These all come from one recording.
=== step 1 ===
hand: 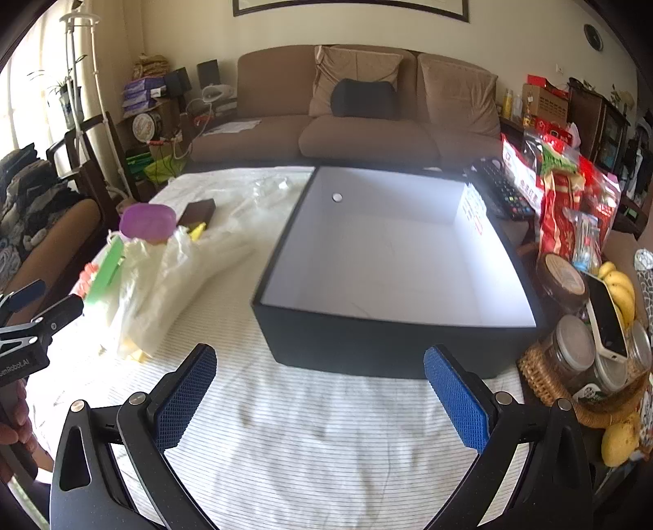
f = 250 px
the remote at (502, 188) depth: 34.4 cm.
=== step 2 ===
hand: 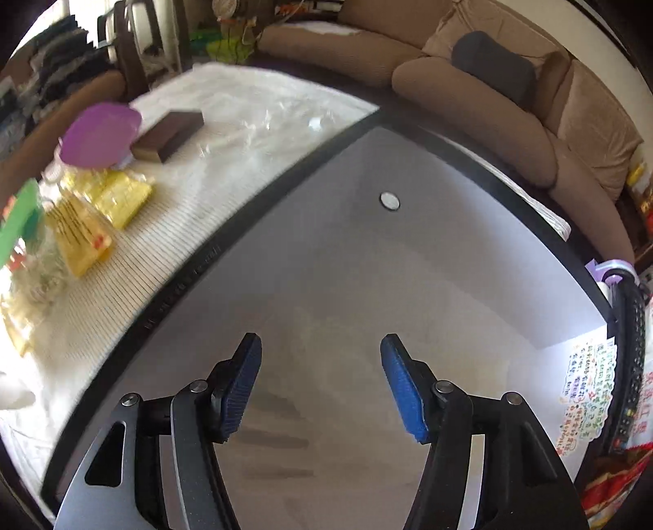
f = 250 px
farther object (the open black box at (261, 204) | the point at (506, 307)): The point at (506, 307).
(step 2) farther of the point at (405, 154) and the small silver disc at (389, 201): The small silver disc at (389, 201).
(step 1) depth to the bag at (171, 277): 29.8 cm.
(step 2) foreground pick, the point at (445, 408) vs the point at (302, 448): The point at (445, 408).
